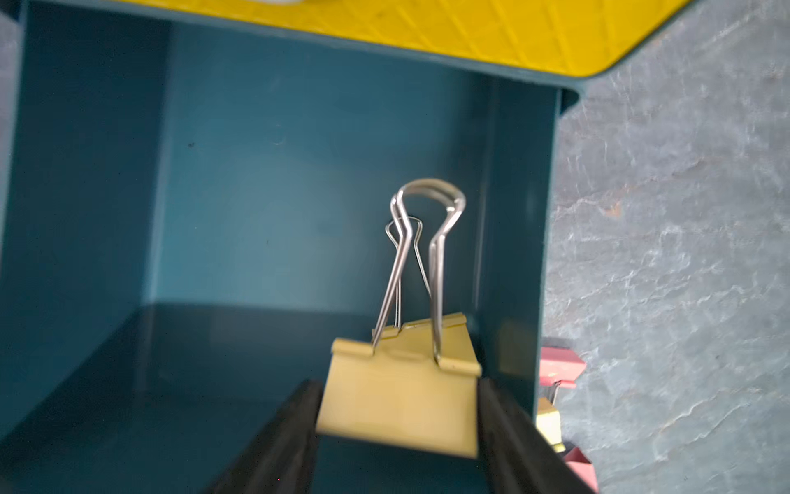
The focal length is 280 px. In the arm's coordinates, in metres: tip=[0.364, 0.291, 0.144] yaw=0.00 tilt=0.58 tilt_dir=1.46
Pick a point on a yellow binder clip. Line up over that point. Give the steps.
Yellow binder clip: at (402, 397)
Where the gripper would land: (398, 398)
Gap right in the picture ≈ 0.001 m
Gap up in the picture ≈ 0.003 m
Picture right, in the arm's axes = (cos(yaw), sin(yaw)) = (cos(0.00), sin(0.00)) = (1.000, 0.000)
Picture up, in the arm's axes = (-sin(yaw), cos(yaw)) = (0.000, 1.000)
Move = gap right · picture right + gap up · picture up = 0.001 · (1.000, 0.000) + 0.003 · (0.000, 1.000) = (0.001, 0.003) m
New position = tip + move = (0.364, 0.291) + (0.001, 0.003) = (0.365, 0.294) m
Length of the move = √(0.001² + 0.003²) = 0.003 m
Lined up already (within 0.02 m)? 0.003 < 0.02, so yes
